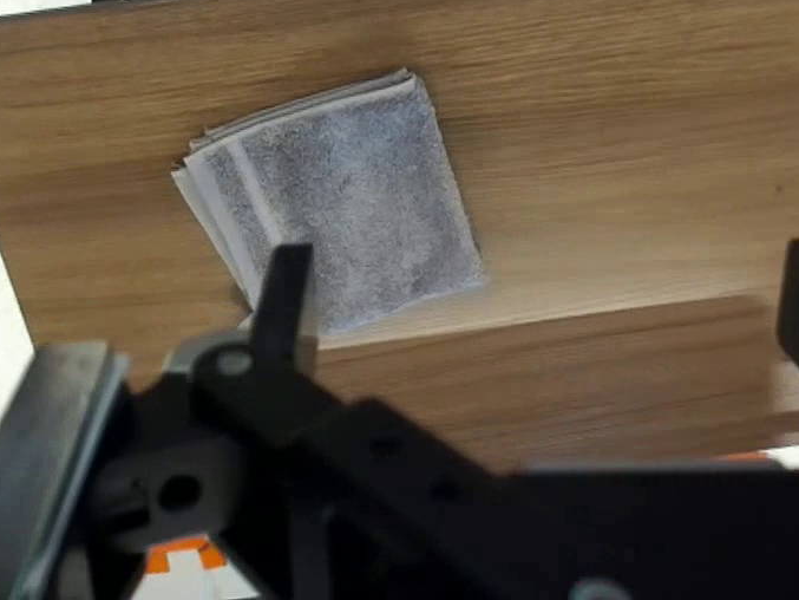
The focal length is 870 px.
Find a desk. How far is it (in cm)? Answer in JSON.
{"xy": [655, 93], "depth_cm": 59.4}
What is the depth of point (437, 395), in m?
0.69
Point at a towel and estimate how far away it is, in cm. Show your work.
Location: (360, 199)
Edges: (218, 253), (451, 170)
Size in pixels = sqrt((451 - 218)^2 + (253 - 170)^2) = 247 px
Actual size: about 17.8 cm
Depth = focal length * actual size / size in pixels = 870 * 17.8 / 247 = 62.7 cm
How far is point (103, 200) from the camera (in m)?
0.61
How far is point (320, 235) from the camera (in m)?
0.59
